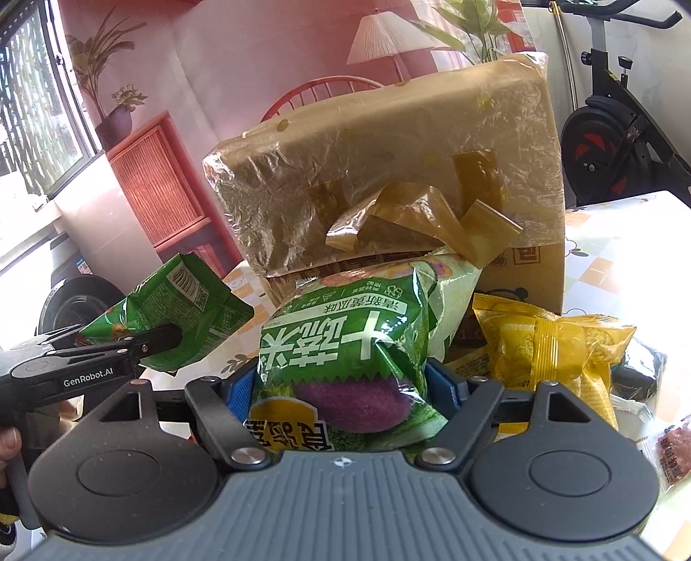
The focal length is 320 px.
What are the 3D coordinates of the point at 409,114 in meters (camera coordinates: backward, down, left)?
(-0.177, -0.105, -0.041)

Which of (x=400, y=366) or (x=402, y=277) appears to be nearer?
(x=400, y=366)

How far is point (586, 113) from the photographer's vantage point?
0.798 meters

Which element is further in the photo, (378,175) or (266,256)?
(266,256)

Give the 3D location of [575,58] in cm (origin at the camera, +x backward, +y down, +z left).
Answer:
(-88.2, -101.9, -104.6)

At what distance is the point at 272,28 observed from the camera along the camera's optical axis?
1.830 feet

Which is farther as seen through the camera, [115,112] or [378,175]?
[115,112]

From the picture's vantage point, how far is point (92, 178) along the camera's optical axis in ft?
2.976

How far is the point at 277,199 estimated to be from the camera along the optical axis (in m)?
0.259

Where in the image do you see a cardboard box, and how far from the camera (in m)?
(523,276), 0.214 m

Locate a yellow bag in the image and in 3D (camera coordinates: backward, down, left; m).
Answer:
[549, 345], at (-0.157, 0.036, -0.119)

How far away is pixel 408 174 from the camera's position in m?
0.204

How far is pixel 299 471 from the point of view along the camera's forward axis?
2.06 inches

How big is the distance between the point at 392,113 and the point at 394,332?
0.473 feet

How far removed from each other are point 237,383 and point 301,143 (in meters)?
0.178

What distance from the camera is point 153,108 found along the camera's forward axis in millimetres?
580

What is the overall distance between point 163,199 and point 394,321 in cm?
77.1

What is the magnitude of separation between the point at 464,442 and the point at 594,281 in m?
0.322

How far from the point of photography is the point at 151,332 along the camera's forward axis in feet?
0.678
